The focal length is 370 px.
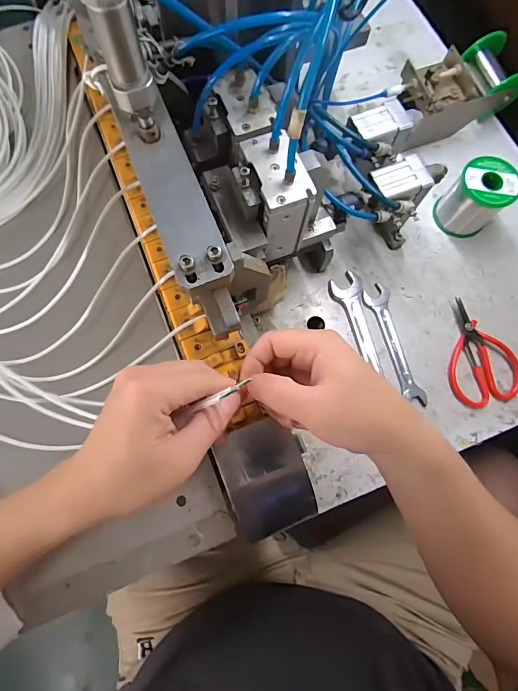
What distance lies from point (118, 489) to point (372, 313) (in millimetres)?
365

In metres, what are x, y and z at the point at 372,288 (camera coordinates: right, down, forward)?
(0.145, -0.075, 0.482)

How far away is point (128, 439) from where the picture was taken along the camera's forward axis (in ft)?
0.67

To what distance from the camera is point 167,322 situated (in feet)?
1.09

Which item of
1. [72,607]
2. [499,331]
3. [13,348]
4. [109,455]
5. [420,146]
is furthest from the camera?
[420,146]

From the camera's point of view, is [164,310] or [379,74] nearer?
[164,310]

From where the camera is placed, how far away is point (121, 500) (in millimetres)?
210

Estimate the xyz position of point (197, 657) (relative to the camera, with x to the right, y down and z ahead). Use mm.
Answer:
(-70, 351, 423)

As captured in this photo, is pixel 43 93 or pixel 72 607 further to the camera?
pixel 43 93

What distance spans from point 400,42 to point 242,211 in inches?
20.90

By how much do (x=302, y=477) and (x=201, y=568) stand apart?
0.21 m

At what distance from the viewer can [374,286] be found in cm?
48.2

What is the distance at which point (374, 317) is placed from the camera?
0.47 meters

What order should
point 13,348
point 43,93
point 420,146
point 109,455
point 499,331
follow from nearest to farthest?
point 109,455 < point 13,348 < point 43,93 < point 499,331 < point 420,146

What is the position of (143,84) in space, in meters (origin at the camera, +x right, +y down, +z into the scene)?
(-0.085, -0.191, 0.261)

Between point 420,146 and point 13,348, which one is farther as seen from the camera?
point 420,146

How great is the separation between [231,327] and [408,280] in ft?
1.00

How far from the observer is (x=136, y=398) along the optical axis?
0.21 meters

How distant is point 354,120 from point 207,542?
1.495 feet

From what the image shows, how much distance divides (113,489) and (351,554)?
458 mm

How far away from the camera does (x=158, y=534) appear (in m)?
0.29

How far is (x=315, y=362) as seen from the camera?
240 millimetres

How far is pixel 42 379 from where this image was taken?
31.3 cm
